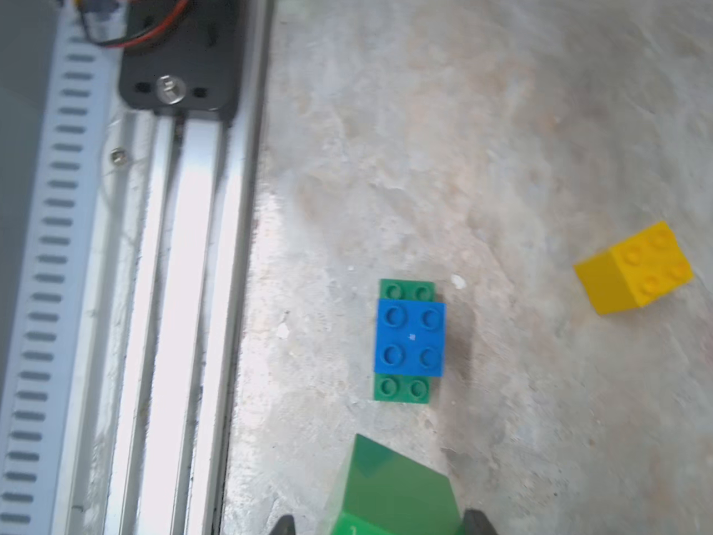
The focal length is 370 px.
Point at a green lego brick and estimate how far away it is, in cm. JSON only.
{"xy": [395, 387], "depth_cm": 20.2}
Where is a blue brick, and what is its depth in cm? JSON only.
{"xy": [410, 322], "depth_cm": 18.2}
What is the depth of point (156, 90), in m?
0.228
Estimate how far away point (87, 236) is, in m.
0.231
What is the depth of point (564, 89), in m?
0.236
